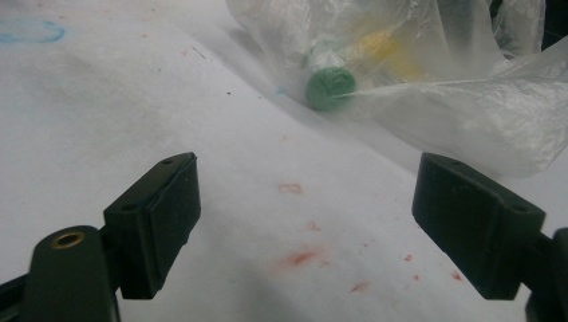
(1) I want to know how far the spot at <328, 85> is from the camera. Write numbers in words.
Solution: Two hundred twenty millimetres.
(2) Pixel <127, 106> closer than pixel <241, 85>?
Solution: Yes.
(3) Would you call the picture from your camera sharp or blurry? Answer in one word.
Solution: Blurry
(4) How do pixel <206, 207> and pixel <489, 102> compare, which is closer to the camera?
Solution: Pixel <206, 207>.
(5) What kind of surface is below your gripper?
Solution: A white surface with coloured marks
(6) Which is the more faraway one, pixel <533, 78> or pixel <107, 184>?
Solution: Pixel <533, 78>.
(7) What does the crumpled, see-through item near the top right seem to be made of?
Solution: It seems to be made of thin, clear plastic.
